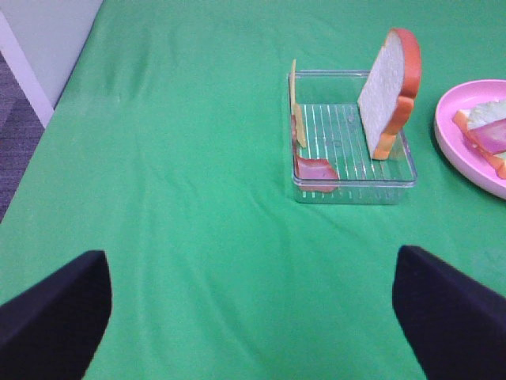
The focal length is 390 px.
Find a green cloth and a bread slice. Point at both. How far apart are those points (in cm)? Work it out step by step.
Green cloth: at (159, 169), depth ≈ 49.1 cm
Bread slice: at (389, 93), depth ≈ 45.1 cm
Gap across the image ≈ 28.8 cm
Depth gap = 49.1 - 45.1 = 4.0 cm
Distance = √(gap across the image² + depth gap²) = √(28.8² + 4.0²) = 29.1 cm
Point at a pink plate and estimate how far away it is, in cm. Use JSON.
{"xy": [468, 94], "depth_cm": 55.4}
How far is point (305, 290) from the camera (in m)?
0.394
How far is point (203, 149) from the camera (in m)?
0.513
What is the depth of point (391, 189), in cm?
43.9
